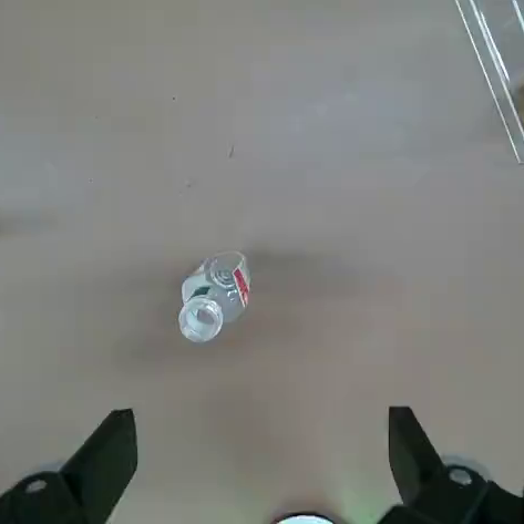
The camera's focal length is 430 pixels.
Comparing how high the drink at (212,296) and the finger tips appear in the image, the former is higher.
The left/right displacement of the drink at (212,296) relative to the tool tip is 7.0 cm left.
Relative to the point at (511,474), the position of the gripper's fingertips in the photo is higher.
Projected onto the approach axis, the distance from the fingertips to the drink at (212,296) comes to 27.4 cm.
